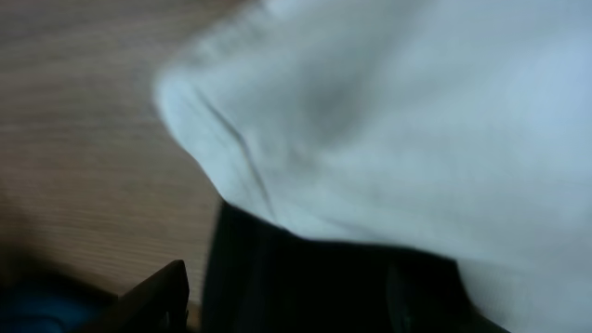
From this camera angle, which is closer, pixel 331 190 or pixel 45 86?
pixel 331 190

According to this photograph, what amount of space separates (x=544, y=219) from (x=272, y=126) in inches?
3.75

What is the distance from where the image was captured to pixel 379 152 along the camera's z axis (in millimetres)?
106

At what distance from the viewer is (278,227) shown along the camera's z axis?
0.126 meters

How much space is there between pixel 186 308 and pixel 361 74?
0.094m

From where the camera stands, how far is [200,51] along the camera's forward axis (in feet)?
0.395

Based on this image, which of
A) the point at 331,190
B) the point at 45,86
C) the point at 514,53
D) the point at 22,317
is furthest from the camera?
the point at 22,317

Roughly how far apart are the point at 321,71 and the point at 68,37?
127 mm

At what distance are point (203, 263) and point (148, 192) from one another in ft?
0.144

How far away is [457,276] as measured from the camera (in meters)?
0.106

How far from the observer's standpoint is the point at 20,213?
18.6cm

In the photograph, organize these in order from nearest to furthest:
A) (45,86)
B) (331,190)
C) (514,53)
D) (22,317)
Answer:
(514,53) → (331,190) → (45,86) → (22,317)

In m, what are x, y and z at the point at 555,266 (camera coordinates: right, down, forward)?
(0.082, 0.032, 0.095)

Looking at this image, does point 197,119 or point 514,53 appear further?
point 197,119

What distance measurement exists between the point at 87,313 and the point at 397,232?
174 mm

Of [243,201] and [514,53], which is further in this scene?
[243,201]

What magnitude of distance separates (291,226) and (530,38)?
9.9cm

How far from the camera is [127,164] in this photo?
147 millimetres

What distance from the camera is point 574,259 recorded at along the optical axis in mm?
93

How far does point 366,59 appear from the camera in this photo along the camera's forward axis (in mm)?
101

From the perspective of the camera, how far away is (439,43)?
0.093m

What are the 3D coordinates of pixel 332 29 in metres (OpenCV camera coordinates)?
(0.012, -0.047, 0.102)

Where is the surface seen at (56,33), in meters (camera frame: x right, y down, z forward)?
(-0.117, -0.065, 0.145)
